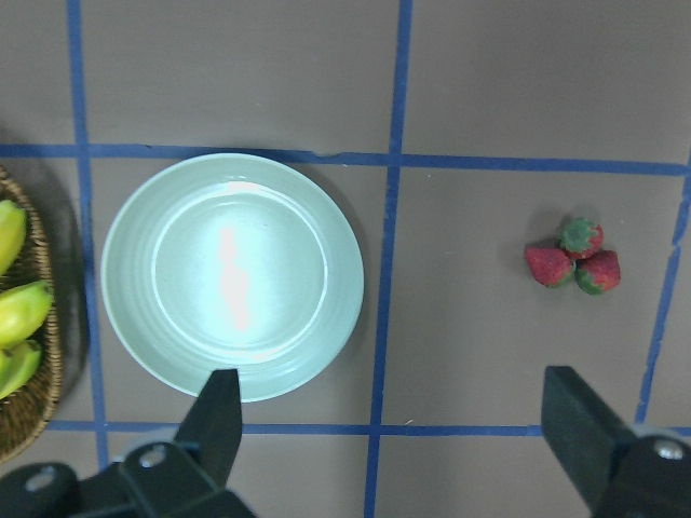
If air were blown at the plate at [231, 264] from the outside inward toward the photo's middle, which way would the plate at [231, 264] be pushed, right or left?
right
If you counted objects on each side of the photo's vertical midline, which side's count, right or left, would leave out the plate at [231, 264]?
right
